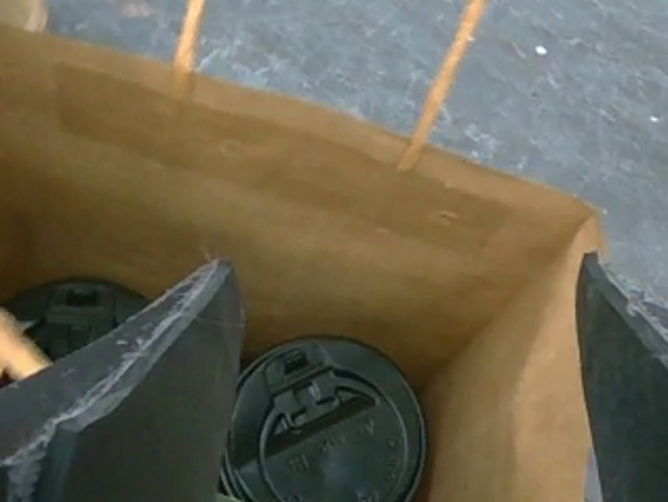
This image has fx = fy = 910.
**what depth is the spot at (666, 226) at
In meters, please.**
Around 0.615 meters.

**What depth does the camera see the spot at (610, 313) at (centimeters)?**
Around 12.6 centimeters.

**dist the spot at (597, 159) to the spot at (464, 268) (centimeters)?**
Around 33.1 centimeters.

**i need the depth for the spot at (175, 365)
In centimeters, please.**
Around 11.3 centimeters.

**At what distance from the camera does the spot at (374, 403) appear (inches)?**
Around 15.2 inches.

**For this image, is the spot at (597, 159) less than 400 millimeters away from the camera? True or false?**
False.

